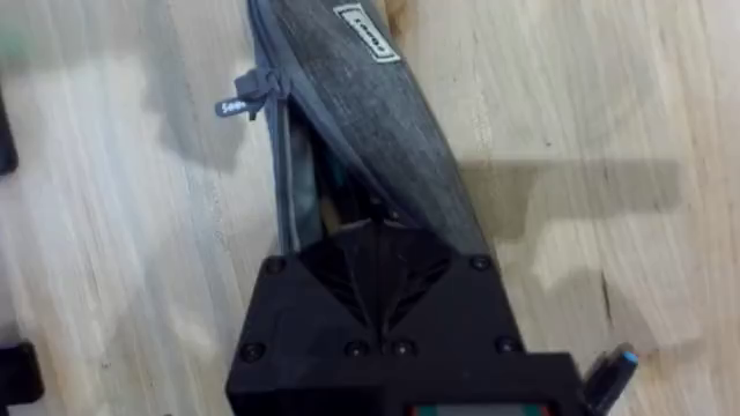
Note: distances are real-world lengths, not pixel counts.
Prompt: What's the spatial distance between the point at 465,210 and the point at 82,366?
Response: 311 mm

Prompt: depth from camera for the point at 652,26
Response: 229 mm

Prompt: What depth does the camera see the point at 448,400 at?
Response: 106 mm

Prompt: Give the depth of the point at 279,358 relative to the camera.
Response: 126 mm

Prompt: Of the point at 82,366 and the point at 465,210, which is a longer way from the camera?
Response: The point at 82,366

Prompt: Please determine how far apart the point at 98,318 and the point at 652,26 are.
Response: 407 mm

